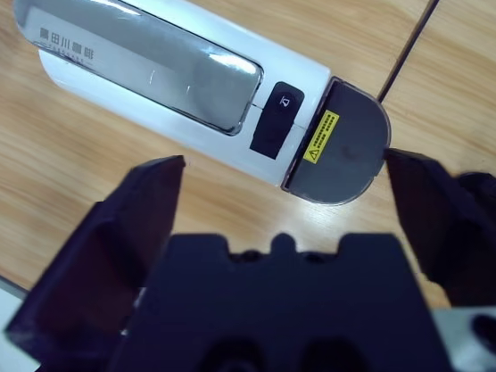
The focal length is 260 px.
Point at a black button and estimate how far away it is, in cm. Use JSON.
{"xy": [276, 122], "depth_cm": 17.2}
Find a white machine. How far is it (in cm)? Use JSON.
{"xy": [242, 100], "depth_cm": 17.1}
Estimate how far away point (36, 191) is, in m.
0.41
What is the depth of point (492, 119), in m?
0.38
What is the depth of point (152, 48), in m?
0.17
